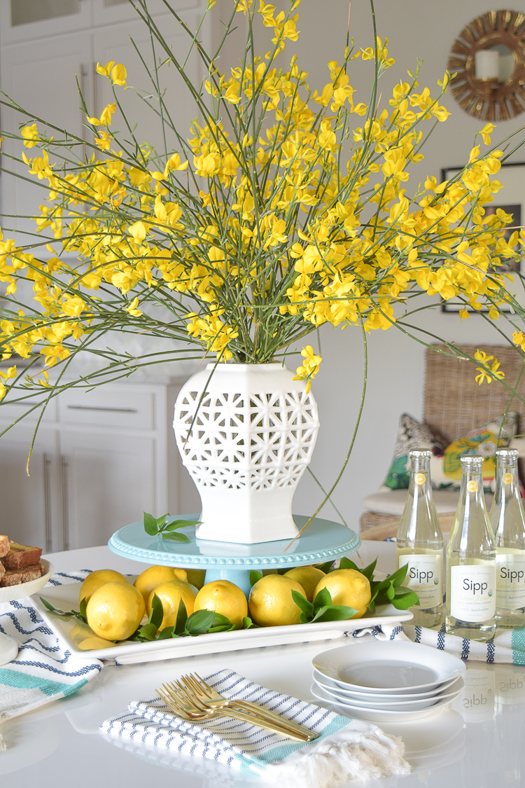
The glass bottle seen at (470, 560) less wide than 4.3 cm? (Y/N) N
What is the true length of the blue cake stand, not its size in pixels, in centimeters? close to 31 cm
What depth would a depth sensor at the camera report for the white rectangular platter, in centimeters? It's roughly 139 cm from the lens.
How far does the white ceramic vase seen at (246, 447) sit from the blue cake stand seen at (235, 555), in centimeters? Approximately 13 cm.
What's the overall length of the stacked white plate seen at (386, 679), in centimeters? It's 16 cm long.
Distance, the gold fork seen at (207, 712) to the stacked white plate seen at (386, 679), in centimeters? I get 21 cm.
